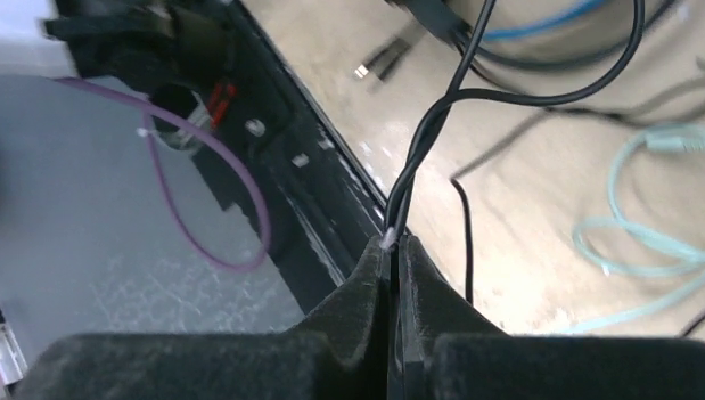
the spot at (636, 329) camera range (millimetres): 301
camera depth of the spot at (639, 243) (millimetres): 298
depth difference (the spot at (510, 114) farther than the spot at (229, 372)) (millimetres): 303
